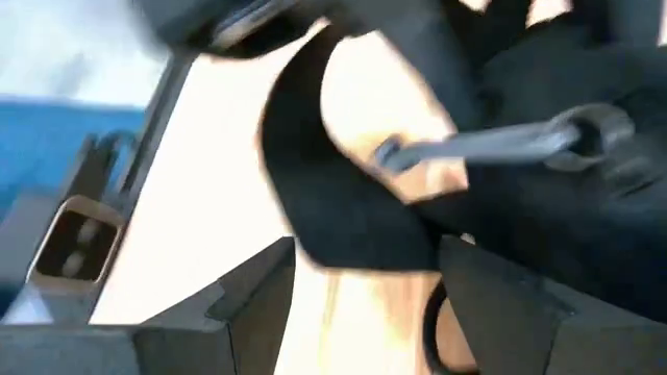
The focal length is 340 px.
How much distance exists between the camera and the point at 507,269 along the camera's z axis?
7.8 cm

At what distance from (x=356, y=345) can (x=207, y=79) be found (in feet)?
0.715

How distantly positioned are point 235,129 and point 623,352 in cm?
23.7

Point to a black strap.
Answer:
[349, 223]

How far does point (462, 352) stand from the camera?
0.613ft

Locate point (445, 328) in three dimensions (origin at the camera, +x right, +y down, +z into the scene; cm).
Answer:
(6.3, 7.9, 19.1)

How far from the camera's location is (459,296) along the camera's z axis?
92 mm

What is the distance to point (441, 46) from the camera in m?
0.090

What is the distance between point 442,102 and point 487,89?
0.014 metres

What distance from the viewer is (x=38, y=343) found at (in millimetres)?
34

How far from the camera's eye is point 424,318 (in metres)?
0.194

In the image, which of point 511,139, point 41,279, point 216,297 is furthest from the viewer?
point 41,279

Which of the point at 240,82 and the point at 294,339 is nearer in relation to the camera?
the point at 294,339

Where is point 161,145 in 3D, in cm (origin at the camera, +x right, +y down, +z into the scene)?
(-12.6, -3.3, 24.2)

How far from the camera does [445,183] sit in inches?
8.71

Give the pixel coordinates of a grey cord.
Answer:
(490,141)

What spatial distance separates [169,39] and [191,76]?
177 mm

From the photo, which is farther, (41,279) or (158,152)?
(158,152)

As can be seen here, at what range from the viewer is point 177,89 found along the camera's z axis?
25.9 cm
